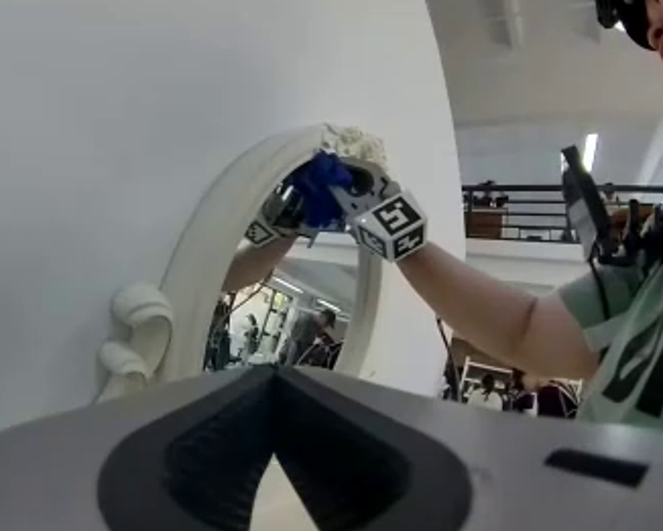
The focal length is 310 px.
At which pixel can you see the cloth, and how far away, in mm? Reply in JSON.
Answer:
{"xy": [318, 190], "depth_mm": 489}

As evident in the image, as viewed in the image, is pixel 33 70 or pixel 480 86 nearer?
pixel 33 70

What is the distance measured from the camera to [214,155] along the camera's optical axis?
0.334 meters

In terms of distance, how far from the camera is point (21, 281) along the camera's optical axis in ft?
0.607

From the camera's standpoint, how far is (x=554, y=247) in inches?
136.33

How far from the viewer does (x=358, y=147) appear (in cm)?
53.6

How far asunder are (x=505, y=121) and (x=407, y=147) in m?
5.103

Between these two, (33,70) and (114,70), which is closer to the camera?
(33,70)

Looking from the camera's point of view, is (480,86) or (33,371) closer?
(33,371)

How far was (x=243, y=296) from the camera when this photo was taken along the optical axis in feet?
1.378

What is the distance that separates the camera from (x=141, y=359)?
0.266 metres

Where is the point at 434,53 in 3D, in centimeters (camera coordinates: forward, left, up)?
(127.4, -54.0, 99.7)

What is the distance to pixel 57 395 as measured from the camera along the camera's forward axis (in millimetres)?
221

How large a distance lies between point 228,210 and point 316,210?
20.4 cm

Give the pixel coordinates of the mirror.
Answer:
(271, 285)

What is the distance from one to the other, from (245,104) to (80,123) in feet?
0.710

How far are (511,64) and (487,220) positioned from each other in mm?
2497

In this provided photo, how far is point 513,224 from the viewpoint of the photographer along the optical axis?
4291 mm

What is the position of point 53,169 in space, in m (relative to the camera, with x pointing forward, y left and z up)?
(0.192, 0.242, 0.077)
